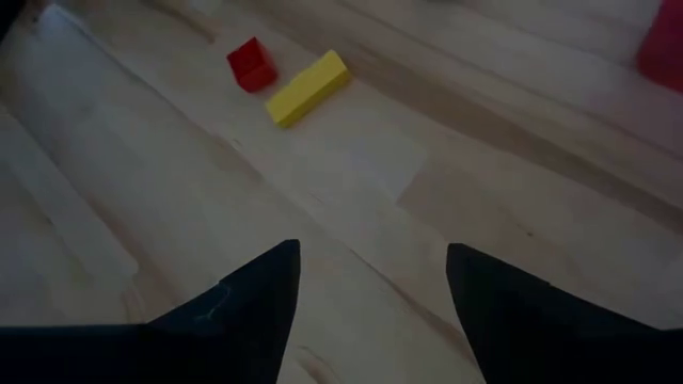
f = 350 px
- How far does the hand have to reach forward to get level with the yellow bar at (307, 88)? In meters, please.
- roughly 0.197 meters
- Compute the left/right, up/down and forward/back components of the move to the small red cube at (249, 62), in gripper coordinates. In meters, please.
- 0.093 meters left / 0.057 meters up / 0.218 meters forward
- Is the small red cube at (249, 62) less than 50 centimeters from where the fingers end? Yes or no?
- yes
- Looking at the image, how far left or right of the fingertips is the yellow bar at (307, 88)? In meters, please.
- 0.041 meters left
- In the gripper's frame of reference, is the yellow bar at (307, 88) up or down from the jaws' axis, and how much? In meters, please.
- 0.038 meters up
